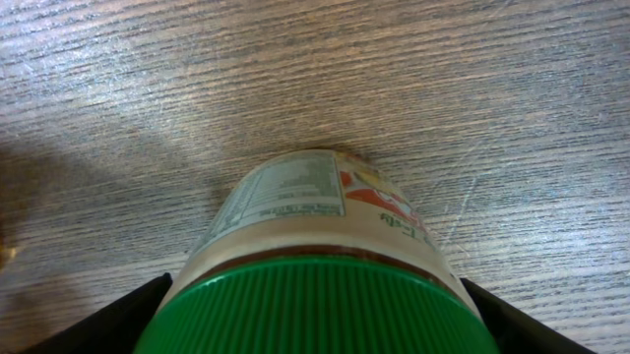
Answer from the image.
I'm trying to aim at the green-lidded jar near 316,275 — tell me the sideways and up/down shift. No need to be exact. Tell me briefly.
I'd say 0 cm to the right and 3 cm up.
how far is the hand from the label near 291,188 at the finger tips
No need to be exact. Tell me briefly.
4 cm.
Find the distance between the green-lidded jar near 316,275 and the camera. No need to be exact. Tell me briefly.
I'd say 5 cm.
